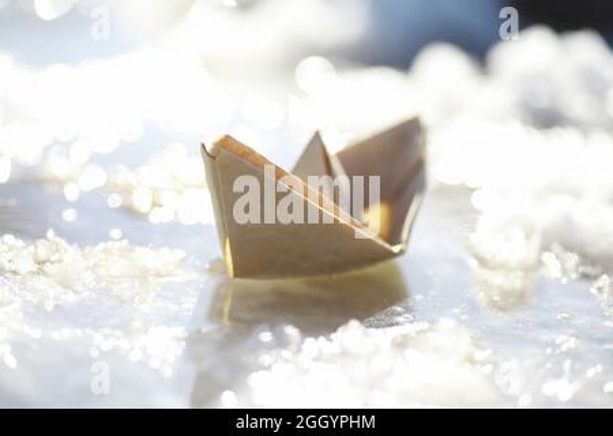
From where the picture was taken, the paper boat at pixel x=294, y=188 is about 0.658 m away.
